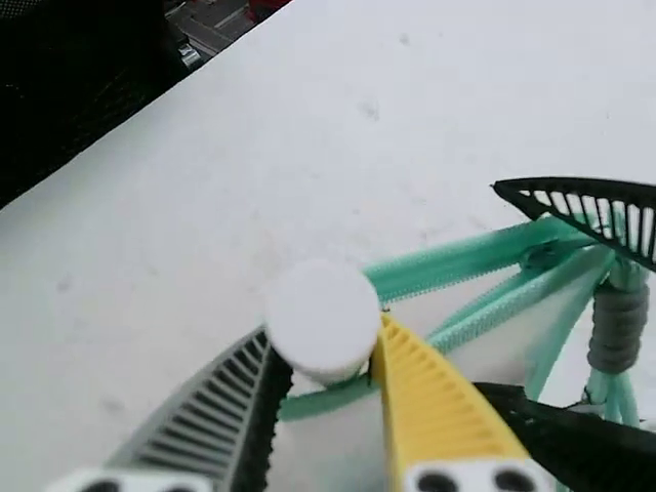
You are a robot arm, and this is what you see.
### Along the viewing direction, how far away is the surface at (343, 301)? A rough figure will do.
11cm

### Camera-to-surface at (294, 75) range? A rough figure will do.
47cm

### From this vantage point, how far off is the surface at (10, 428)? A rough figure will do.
33cm

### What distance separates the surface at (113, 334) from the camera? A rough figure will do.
35cm

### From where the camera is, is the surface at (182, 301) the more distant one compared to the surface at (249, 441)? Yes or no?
yes

